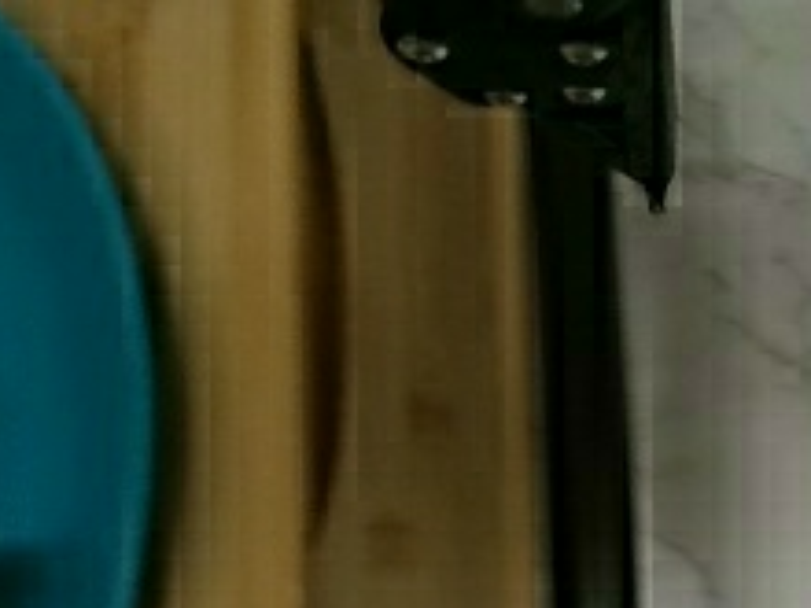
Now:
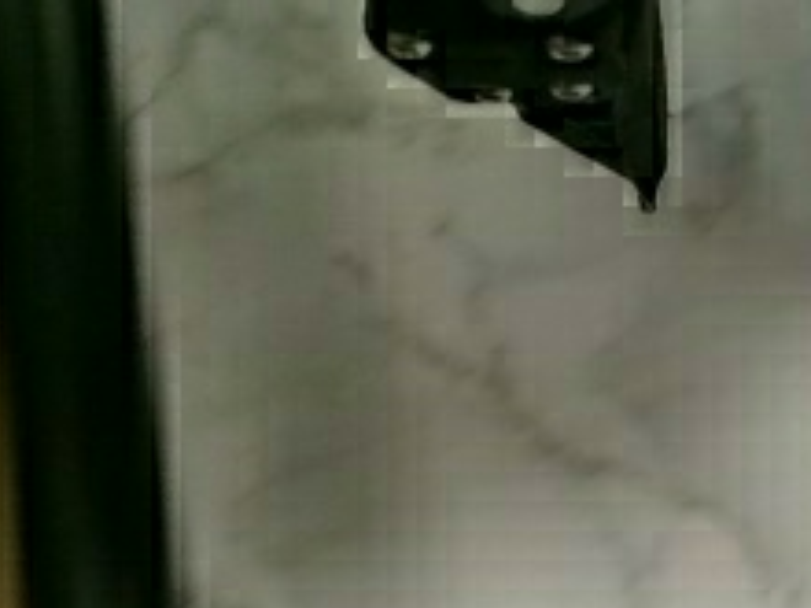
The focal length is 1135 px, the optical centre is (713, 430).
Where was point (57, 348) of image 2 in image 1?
[575, 315]
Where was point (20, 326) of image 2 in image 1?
[553, 298]
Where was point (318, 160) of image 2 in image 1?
[701, 198]
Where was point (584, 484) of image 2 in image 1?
out of view
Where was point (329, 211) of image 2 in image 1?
[705, 237]
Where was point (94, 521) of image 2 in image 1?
[585, 425]
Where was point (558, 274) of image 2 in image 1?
out of view
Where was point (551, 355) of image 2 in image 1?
out of view
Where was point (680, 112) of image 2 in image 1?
out of view
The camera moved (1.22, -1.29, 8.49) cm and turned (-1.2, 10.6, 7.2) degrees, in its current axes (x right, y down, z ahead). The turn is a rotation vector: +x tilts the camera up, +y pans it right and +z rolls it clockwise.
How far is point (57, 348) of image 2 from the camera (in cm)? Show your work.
Same point in image 1: (575, 315)
Lens distortion: small
Corrected for the turn = (575, 315) rotated by (1.2, -10.6, -7.2) degrees = (339, 318)
Disparity in x = 339 - 57 = 282 px
Pixels from centre = 339 - 713 = -374 px
Depth = (focal length * move right - pixels from centre * move ahead) / disparity = (1135 * 1.22 - (-374) * 8.49) / 282 = (1384.7 - (-3175.26)) / 282 = 4559.96 / 282 = 16.2 cm
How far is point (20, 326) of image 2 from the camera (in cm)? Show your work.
Same point in image 1: (553, 298)
Lens distortion: small
Corrected for the turn = (553, 298) rotated by (1.2, -10.6, -7.2) degrees = (312, 303)
Disparity in x = 312 - 20 = 292 px
Pixels from centre = 312 - 713 = -401 px
Depth = (focal length * move right - pixels from centre * move ahead) / disparity = (1135 * 1.22 - (-401) * 8.49) / 292 = (1384.7 - (-3404.49)) / 292 = 4789.19 / 292 = 16.4 cm
